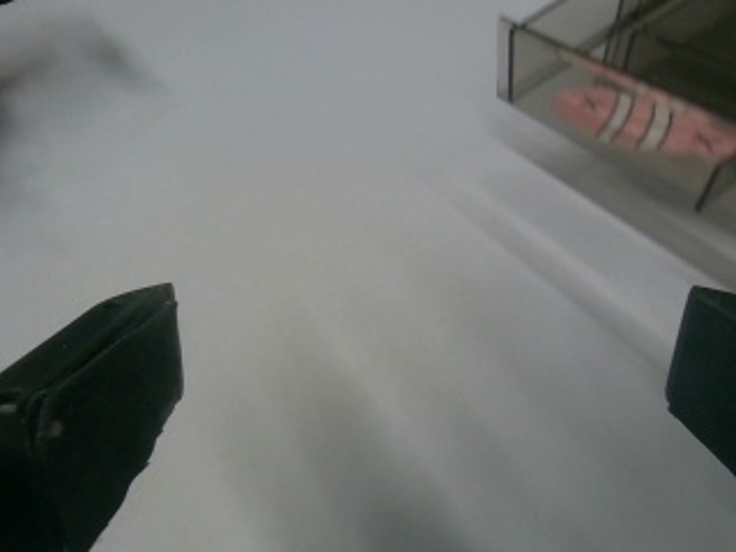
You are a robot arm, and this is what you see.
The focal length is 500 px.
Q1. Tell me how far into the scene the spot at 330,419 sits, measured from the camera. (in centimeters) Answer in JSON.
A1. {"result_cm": 15.4}

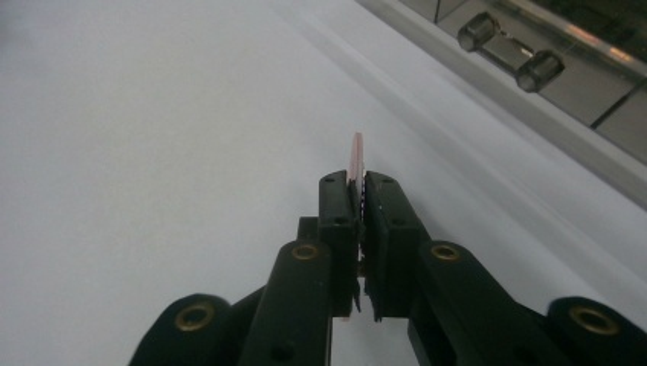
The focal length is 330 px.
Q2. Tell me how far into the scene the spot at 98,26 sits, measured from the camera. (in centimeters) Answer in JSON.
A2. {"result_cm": 22.4}

